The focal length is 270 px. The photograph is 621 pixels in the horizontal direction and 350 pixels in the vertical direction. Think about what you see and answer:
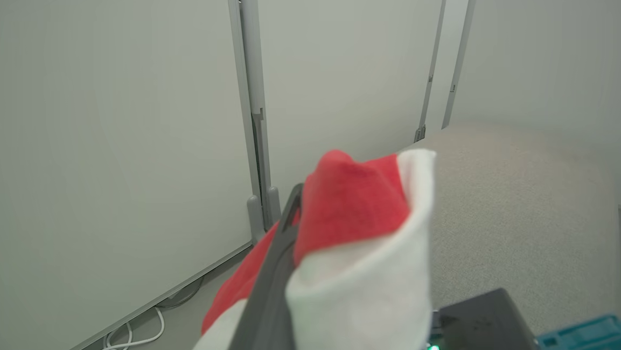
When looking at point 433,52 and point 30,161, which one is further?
point 433,52

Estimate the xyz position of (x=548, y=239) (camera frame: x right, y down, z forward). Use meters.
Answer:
(0.417, 0.114, 0.435)

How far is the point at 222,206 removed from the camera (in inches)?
29.41

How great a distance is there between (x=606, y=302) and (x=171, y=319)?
0.919 m

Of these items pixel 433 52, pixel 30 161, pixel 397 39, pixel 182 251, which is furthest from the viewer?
pixel 433 52

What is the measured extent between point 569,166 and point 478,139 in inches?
10.31

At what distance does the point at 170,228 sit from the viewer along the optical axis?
657mm

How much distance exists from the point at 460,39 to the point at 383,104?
50.5 centimetres

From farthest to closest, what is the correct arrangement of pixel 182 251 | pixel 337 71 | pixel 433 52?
1. pixel 433 52
2. pixel 337 71
3. pixel 182 251

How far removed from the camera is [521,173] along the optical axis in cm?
63.6

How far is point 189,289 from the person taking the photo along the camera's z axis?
80.0 centimetres

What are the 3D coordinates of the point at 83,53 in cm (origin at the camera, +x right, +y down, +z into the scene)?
(-38.4, -20.6, 43.7)

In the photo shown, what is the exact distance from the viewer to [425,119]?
1.488 meters

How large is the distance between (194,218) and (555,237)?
78.0cm

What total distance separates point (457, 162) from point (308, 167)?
1.552ft

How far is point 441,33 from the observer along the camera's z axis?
1.235 metres

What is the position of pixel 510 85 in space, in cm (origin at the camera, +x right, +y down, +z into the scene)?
(87.4, -39.1, 109.5)

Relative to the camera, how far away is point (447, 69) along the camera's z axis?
1.286m

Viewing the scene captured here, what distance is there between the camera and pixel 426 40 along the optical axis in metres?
1.190

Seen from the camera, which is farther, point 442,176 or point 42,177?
point 442,176

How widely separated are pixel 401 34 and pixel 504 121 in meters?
0.626

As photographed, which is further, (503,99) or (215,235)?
(503,99)

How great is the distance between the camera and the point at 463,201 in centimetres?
53.3
